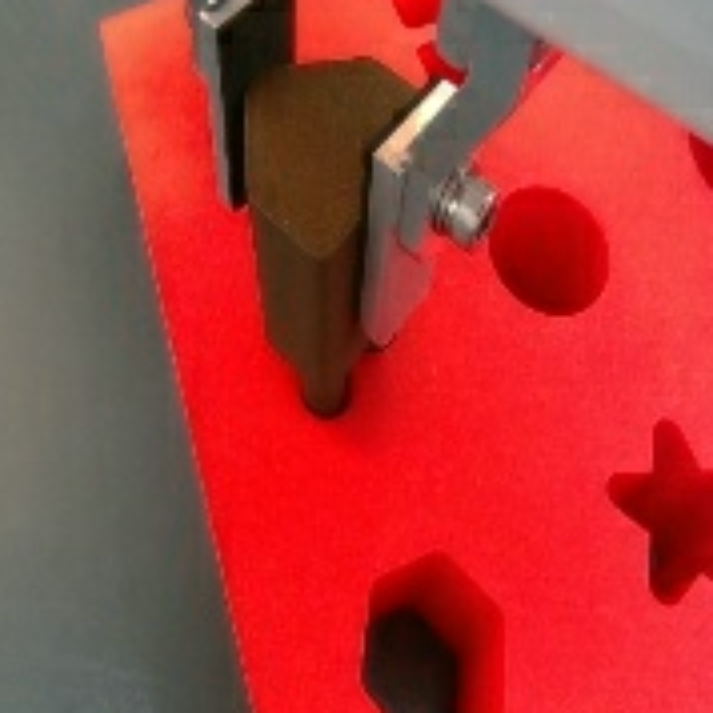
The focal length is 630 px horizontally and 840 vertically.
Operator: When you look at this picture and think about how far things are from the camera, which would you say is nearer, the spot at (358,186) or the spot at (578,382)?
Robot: The spot at (358,186).
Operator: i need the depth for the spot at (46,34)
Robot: 27.8 cm.
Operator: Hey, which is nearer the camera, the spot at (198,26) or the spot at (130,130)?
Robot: The spot at (198,26).
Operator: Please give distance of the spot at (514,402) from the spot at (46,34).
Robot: 24.7 cm.
